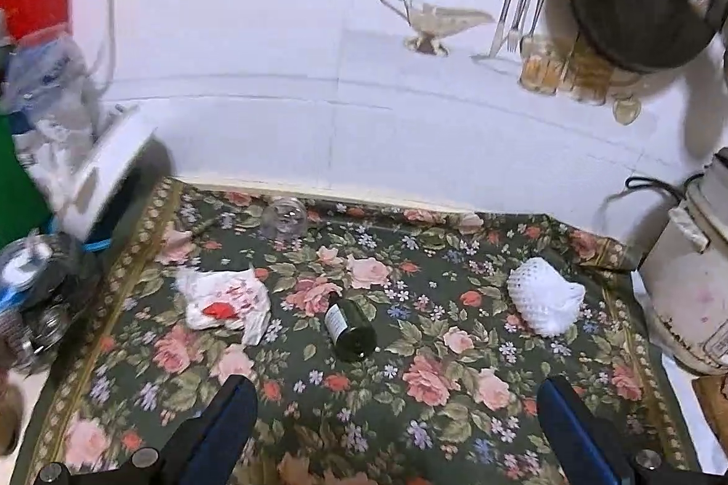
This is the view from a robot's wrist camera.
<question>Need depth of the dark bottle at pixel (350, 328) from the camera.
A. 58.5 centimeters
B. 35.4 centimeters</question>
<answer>B.</answer>
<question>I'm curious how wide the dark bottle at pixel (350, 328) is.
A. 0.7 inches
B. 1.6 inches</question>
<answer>B.</answer>
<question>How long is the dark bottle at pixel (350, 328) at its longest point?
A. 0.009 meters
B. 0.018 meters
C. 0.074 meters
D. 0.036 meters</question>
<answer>C.</answer>
